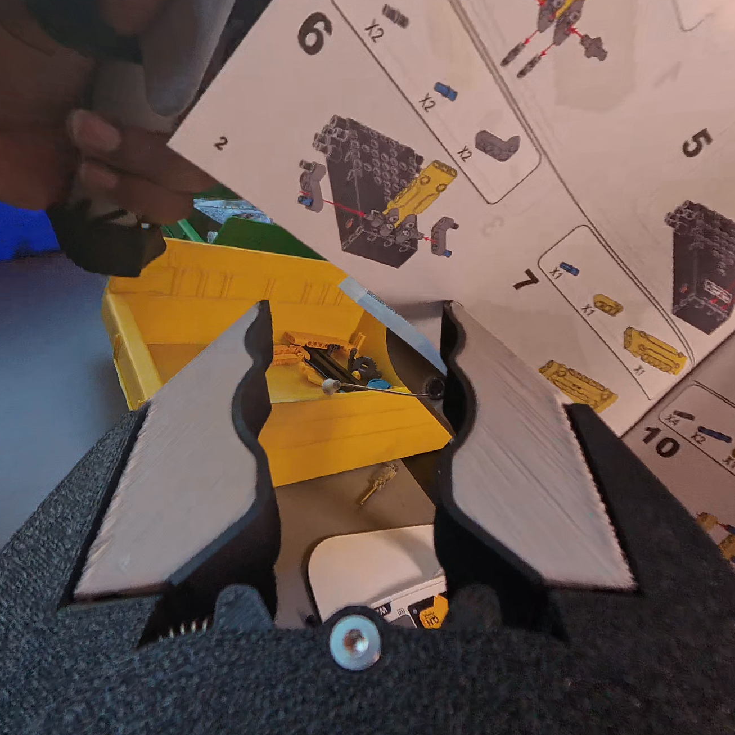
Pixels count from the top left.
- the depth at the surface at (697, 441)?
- The image puts the surface at (697, 441) at a depth of 16.3 cm.
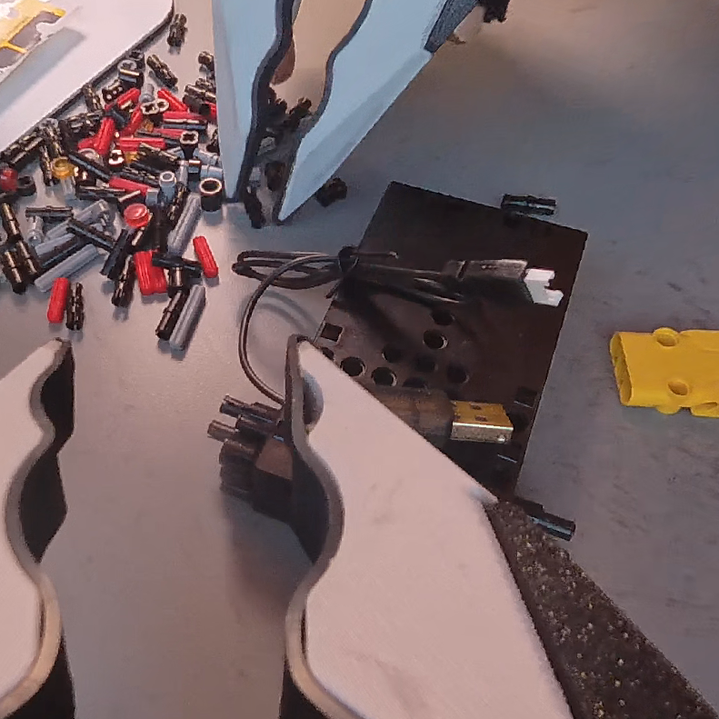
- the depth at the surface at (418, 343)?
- The image puts the surface at (418, 343) at a depth of 19.6 cm.
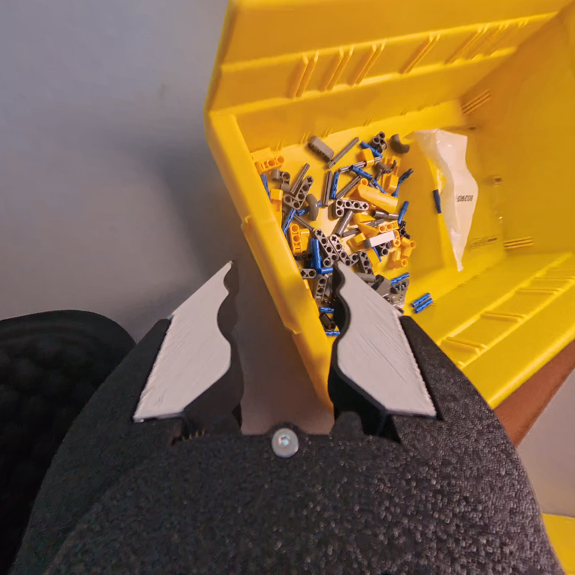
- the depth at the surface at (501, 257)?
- The image puts the surface at (501, 257) at a depth of 27.1 cm.
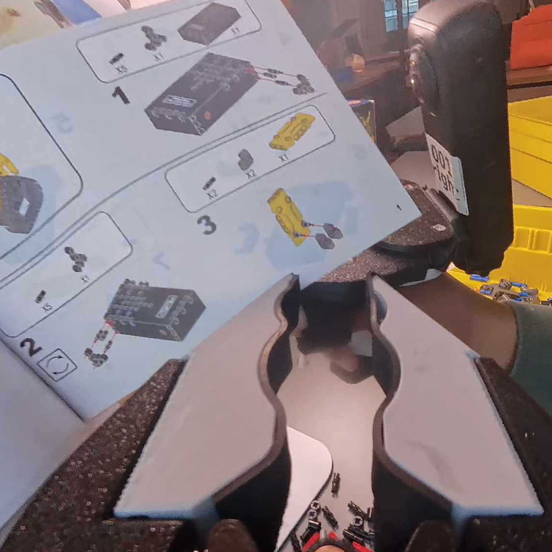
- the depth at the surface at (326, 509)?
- The image puts the surface at (326, 509) at a depth of 27.7 cm.
